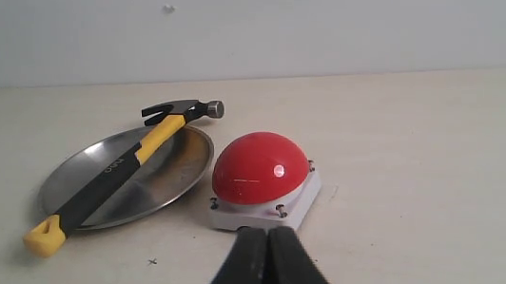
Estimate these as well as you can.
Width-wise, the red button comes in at 89 mm.
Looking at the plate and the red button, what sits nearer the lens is the red button.
